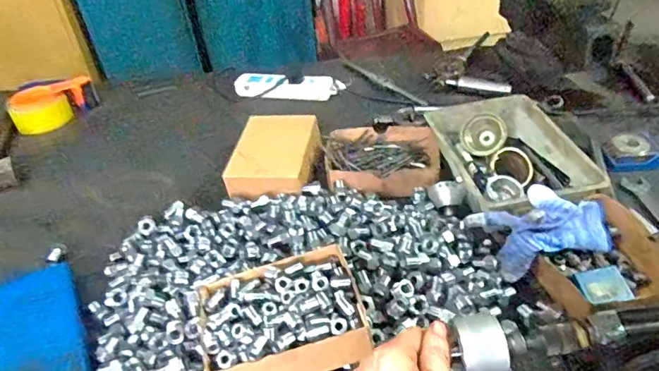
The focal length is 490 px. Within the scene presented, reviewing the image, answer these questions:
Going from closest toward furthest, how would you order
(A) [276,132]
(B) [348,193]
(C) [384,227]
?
(C) [384,227] → (B) [348,193] → (A) [276,132]

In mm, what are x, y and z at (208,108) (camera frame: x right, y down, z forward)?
(-253, -160, 1026)

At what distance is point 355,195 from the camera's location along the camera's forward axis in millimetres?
717

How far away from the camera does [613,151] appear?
76.3 centimetres

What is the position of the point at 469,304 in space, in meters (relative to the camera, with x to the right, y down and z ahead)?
(0.153, 0.130, 0.535)

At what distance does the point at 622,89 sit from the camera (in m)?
0.926

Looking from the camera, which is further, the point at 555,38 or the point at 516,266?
the point at 555,38

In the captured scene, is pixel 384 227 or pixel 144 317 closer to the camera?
pixel 144 317

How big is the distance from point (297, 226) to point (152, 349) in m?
0.233

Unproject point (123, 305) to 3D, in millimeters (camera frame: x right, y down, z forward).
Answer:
(-249, 144, 591)

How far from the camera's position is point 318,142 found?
809mm

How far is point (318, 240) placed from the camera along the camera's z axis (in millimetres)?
634

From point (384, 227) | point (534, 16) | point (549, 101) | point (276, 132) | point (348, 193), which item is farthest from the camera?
point (534, 16)

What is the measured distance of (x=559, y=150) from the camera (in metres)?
0.717

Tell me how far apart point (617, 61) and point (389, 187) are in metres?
0.561

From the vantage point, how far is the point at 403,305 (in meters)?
0.542

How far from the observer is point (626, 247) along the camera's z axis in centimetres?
60.2

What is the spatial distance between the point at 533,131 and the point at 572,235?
235mm

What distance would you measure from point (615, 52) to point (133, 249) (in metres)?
0.922

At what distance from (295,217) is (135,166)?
0.381 meters

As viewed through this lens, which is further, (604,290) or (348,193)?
(348,193)

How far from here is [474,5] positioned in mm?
2204

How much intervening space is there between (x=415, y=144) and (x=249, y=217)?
300 millimetres
